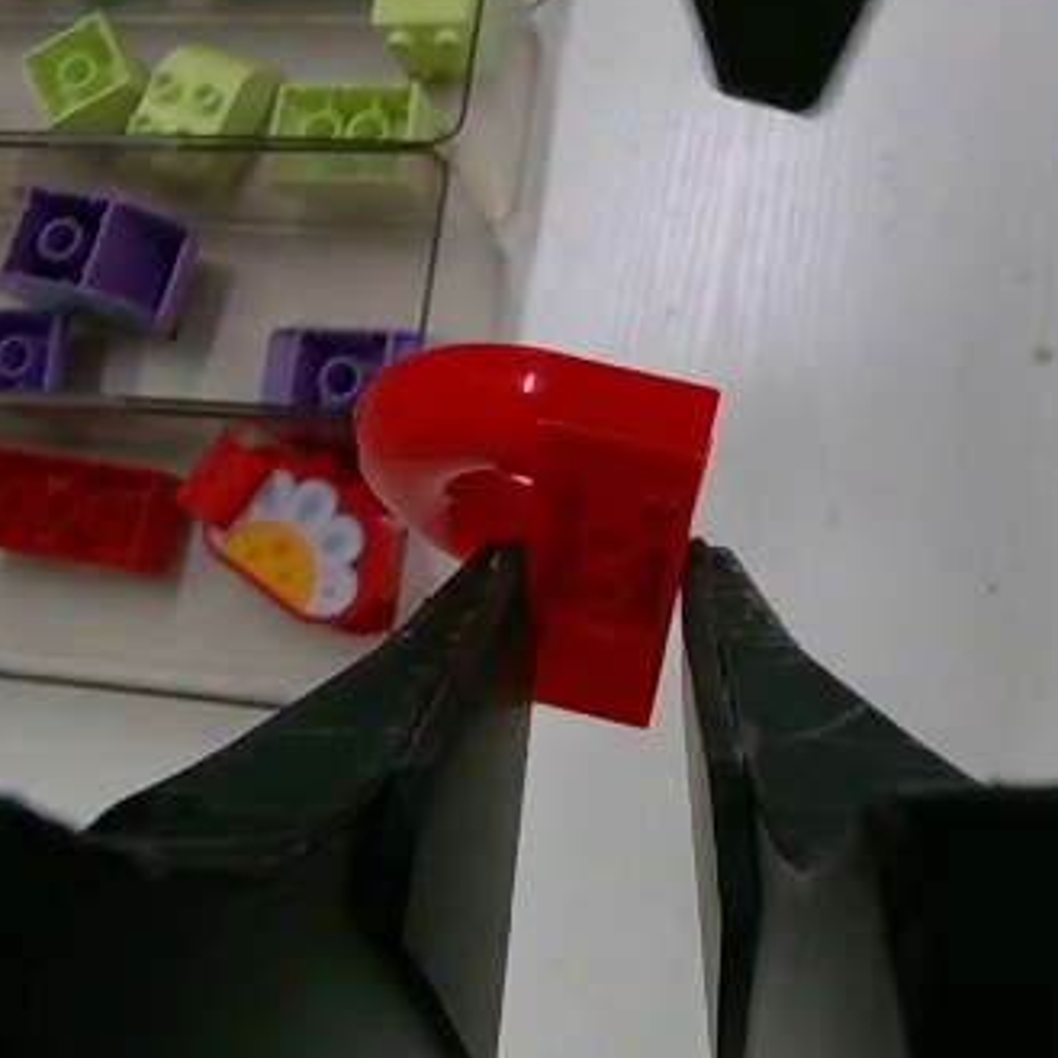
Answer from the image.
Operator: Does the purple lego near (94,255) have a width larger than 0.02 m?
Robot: Yes.
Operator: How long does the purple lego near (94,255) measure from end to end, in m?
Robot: 0.054 m.
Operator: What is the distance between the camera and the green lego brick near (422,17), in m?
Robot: 0.392 m.
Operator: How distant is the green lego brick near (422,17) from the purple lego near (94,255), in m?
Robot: 0.124 m.
